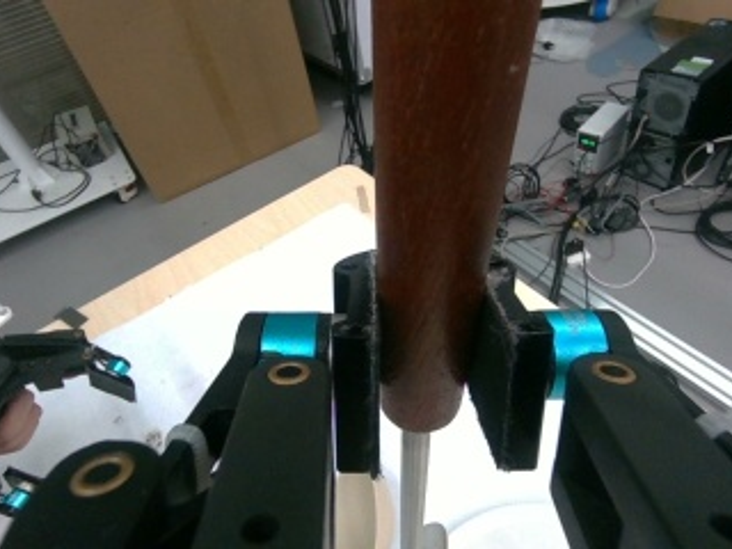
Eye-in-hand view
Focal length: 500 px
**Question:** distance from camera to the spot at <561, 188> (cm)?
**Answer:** Roughly 160.1 centimetres.

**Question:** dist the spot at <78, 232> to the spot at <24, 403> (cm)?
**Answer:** My estimate is 174.0 centimetres.

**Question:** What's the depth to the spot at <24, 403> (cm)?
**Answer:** About 38.1 centimetres from the camera.

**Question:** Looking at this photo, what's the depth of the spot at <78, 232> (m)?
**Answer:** Approximately 1.888 metres.

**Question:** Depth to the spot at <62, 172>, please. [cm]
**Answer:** Estimated at 202.6 centimetres.

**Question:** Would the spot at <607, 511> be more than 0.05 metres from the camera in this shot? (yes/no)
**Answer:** Yes

